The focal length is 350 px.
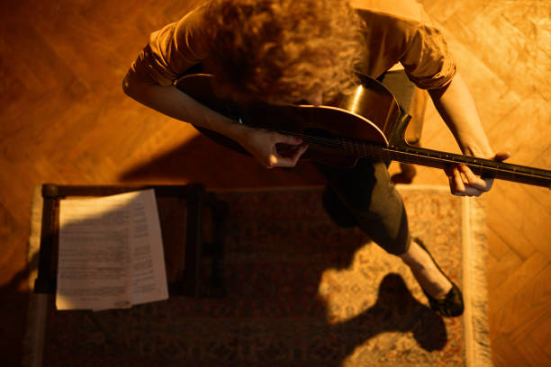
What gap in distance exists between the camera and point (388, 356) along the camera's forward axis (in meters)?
1.34

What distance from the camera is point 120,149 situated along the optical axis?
168 centimetres

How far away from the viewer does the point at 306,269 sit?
1443mm

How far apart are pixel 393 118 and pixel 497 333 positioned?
1.02 m

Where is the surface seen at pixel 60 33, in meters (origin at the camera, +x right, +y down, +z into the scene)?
(-1.11, -0.78, 1.79)

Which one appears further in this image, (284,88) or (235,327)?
(235,327)

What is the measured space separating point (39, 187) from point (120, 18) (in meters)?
0.93

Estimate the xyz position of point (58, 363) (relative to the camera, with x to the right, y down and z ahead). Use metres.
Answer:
(-0.93, 0.77, 1.48)

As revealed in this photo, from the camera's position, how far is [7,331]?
1556 mm

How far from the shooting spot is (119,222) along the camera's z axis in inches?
49.1

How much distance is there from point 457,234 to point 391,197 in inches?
21.1

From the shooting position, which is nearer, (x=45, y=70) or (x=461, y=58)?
(x=461, y=58)

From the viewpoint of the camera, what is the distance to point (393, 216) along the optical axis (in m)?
1.07

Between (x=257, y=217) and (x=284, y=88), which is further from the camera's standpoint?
(x=257, y=217)

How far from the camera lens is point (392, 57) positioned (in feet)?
2.74

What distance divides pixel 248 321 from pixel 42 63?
1.65 meters

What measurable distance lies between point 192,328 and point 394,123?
115cm

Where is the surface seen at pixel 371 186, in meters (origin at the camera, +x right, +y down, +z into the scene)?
(0.29, 0.01, 1.04)

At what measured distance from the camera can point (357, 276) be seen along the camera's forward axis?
141 centimetres

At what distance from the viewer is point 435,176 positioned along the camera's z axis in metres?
1.45

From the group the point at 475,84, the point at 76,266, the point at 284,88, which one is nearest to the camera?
the point at 284,88

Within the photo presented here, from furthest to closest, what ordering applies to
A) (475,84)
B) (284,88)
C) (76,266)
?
1. (475,84)
2. (76,266)
3. (284,88)

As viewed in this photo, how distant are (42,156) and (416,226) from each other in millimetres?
1781
